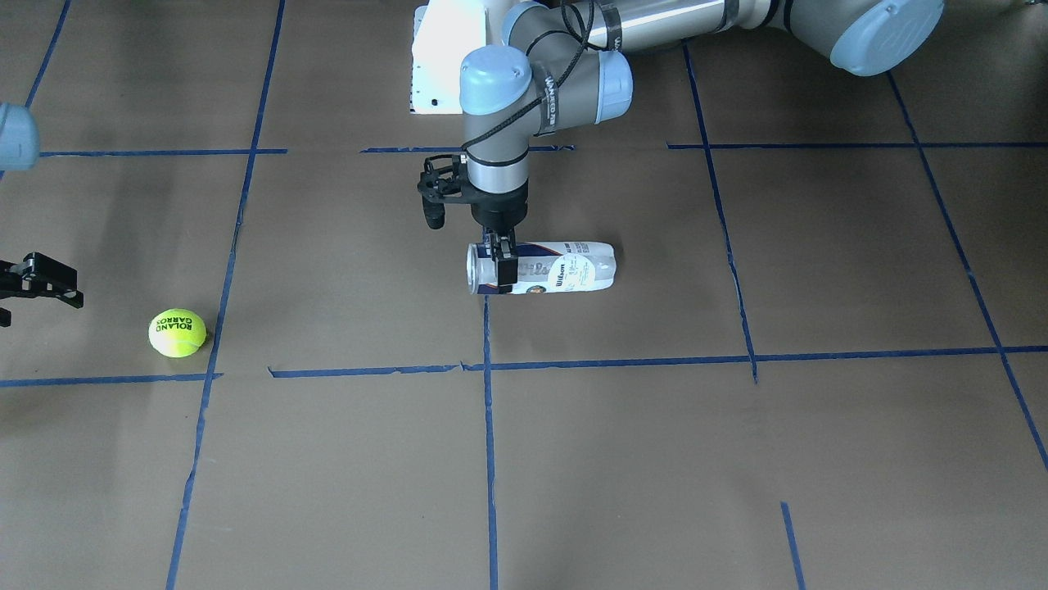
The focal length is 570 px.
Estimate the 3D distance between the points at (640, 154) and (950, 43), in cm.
73.7
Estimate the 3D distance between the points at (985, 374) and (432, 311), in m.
0.851
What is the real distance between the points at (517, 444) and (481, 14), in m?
0.672
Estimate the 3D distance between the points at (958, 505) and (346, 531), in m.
0.831
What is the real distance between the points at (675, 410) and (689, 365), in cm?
7.5
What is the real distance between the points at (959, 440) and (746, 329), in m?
0.332
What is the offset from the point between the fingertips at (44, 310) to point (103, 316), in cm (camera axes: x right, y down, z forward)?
-0.3, 1.1, 10.6
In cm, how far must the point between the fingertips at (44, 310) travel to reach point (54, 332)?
11.2
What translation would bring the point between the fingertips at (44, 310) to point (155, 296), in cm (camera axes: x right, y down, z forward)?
6.7, -2.0, 11.7
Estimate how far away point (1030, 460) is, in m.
0.810
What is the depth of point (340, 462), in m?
0.772
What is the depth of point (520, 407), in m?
0.813
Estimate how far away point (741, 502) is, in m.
0.767
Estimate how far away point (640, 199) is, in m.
0.968
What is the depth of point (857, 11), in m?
0.668
